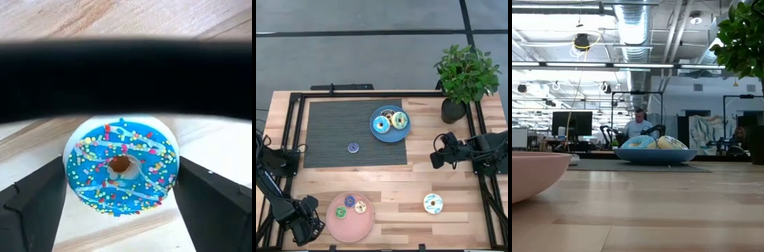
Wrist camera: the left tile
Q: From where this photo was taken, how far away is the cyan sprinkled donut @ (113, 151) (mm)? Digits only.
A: 89
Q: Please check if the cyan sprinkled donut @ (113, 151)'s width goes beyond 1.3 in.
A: Yes.
